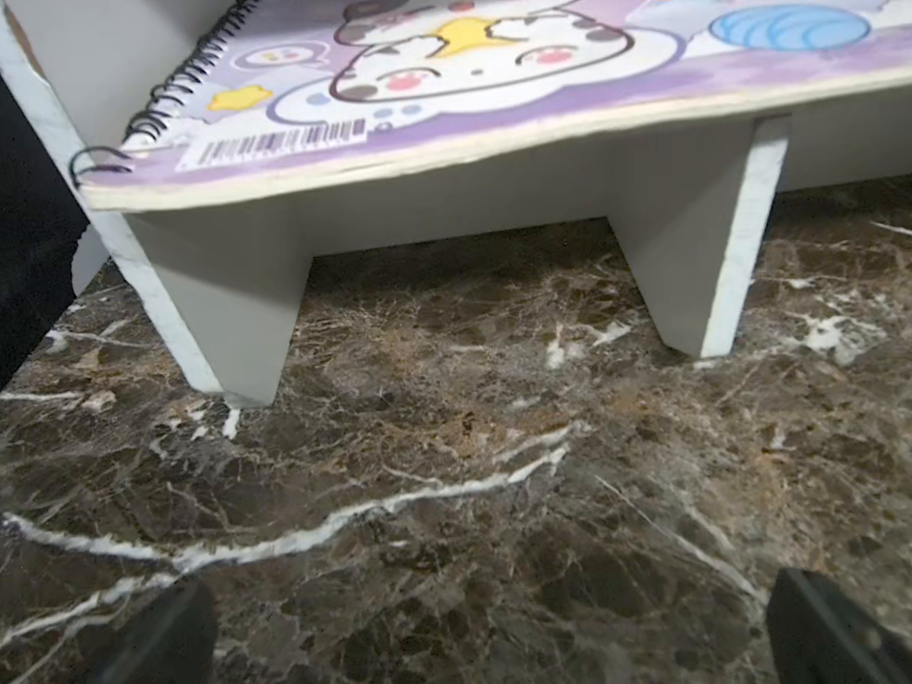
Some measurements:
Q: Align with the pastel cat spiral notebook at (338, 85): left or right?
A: From what I can see, left.
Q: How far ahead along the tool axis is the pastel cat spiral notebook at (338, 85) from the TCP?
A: Approximately 11.2 cm.
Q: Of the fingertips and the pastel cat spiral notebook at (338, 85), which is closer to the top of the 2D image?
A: The pastel cat spiral notebook at (338, 85) is nearer the top of the 2D image than the fingertips.
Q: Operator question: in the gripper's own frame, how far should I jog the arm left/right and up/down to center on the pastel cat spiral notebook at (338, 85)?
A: Go 4.1 cm left and 6.7 cm up.
